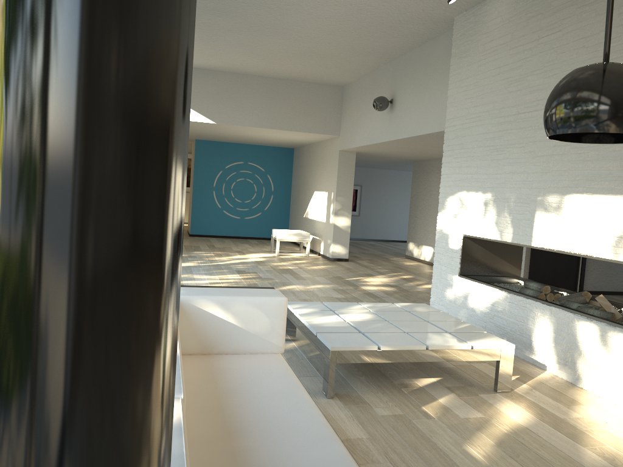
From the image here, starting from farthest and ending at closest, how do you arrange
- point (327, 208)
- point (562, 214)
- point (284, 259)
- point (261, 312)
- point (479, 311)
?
point (327, 208), point (284, 259), point (479, 311), point (562, 214), point (261, 312)

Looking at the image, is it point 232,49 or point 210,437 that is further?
point 232,49

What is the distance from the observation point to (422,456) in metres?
2.48

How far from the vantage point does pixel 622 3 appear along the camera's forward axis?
3431 millimetres

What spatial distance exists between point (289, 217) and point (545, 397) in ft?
31.8

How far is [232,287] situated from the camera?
9.39ft

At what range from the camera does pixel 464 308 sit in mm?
5035

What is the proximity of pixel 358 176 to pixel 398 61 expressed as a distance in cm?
723

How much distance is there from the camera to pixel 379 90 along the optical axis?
774 centimetres

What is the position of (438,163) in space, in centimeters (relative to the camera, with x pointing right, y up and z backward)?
(233, 115, -990)

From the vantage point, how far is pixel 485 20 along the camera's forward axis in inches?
194

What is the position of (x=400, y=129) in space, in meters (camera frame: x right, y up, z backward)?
(1.15, 1.26, -7.00)

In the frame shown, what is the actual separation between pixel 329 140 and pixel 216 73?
2.42 m

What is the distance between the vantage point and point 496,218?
182 inches

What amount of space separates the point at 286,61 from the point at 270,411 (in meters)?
6.61

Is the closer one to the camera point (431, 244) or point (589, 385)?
point (589, 385)

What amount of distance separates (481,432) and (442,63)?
435cm

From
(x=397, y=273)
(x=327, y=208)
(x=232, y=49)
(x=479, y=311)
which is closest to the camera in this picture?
(x=479, y=311)

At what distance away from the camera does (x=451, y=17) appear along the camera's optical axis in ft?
18.0

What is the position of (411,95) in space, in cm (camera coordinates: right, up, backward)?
(125, 164, -672)

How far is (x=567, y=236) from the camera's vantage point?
12.5 feet

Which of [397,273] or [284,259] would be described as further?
[284,259]

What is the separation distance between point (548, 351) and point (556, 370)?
15cm
